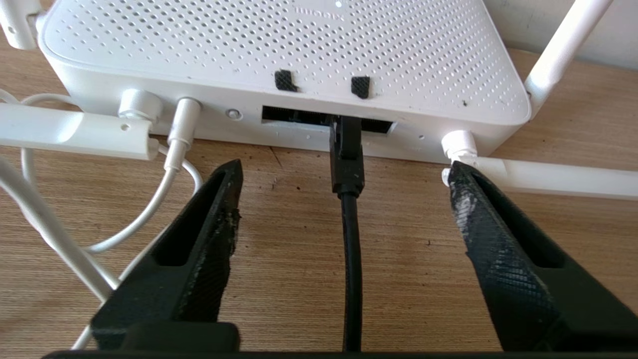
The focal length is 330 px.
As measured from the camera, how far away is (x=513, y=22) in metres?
0.236

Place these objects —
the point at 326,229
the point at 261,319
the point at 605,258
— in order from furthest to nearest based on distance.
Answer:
the point at 605,258, the point at 326,229, the point at 261,319

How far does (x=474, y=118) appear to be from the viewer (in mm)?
132

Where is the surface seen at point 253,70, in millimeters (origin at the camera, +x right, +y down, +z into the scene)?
(-25, -43, 122)

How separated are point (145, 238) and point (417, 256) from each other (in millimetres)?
107

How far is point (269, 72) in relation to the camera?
4.84 inches

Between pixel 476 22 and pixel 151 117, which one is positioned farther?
pixel 476 22

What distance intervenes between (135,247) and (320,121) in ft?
0.279

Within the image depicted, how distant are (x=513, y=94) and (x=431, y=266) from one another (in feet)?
0.279

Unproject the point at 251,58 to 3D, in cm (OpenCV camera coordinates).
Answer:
(-2.6, -4.8, 12.4)

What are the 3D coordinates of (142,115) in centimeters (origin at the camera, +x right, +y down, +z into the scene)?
(-6.2, -2.4, 11.4)

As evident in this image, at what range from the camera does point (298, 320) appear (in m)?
0.114

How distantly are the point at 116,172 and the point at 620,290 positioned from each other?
22.5 cm

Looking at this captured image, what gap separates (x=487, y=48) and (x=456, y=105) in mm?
49

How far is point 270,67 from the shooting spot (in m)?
0.124

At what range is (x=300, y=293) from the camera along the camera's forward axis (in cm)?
11.9

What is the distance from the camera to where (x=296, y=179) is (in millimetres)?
141

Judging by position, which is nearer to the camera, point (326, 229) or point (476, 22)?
point (326, 229)

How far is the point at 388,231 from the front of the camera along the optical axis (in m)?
0.139

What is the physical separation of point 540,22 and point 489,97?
15.5cm

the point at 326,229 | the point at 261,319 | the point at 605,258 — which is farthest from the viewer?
the point at 605,258

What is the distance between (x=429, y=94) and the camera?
0.134m
